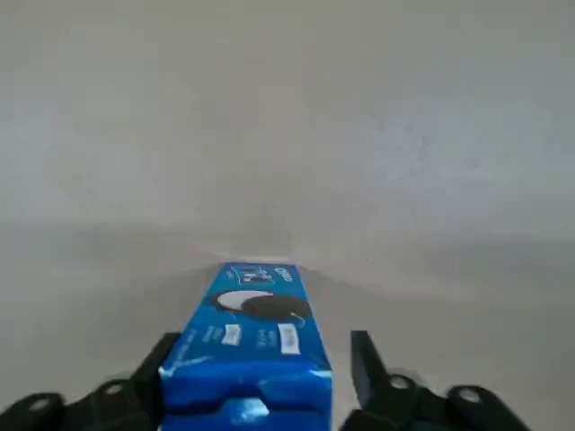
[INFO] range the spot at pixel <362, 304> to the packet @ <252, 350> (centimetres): 17.7
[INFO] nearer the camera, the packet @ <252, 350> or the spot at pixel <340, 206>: packet @ <252, 350>
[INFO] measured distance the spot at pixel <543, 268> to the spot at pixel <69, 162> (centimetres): 40.9
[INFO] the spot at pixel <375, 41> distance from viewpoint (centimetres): 28.5
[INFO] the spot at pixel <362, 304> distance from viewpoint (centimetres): 29.5
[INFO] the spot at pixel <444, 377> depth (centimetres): 30.0
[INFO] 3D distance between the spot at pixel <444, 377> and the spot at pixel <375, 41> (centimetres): 29.2
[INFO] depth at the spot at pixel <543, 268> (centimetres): 29.6
